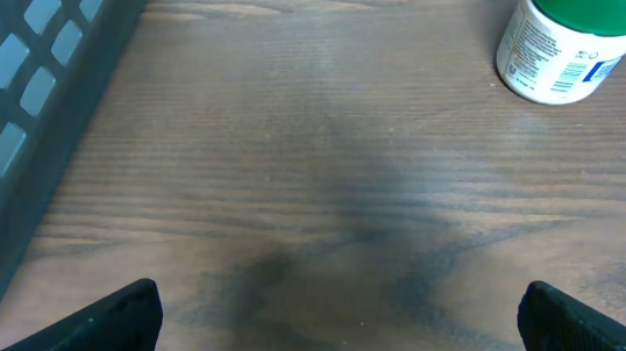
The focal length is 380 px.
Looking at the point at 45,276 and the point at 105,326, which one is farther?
the point at 45,276

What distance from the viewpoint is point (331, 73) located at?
0.26 m

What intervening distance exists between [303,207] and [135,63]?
172 millimetres

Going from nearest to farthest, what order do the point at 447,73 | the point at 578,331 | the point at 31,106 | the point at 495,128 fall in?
the point at 578,331 → the point at 31,106 → the point at 495,128 → the point at 447,73

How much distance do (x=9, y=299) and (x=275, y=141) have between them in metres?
0.17

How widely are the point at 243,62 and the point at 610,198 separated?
0.25m

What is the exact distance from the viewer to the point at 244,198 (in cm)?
22.5

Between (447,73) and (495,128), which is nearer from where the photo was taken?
(495,128)

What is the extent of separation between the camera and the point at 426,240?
204 mm

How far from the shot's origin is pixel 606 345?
6.2cm

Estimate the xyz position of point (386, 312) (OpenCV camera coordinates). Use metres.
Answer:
(0.037, 0.069, 0.189)

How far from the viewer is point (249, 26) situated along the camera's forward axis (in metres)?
0.29

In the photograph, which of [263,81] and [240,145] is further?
[263,81]

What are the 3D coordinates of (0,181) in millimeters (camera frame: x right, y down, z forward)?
(-147, 3, 186)

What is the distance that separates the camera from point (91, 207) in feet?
0.76

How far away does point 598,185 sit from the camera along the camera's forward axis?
20.8 cm

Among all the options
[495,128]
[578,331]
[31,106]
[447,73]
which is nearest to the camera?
[578,331]

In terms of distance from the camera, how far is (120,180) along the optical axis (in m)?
0.24

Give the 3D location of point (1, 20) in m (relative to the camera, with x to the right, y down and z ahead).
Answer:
(-0.141, -0.070, 0.177)

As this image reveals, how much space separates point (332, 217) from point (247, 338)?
0.08m

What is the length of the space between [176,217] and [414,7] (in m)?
0.23

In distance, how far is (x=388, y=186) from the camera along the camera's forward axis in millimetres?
220

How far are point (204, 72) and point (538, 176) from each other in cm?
23.0
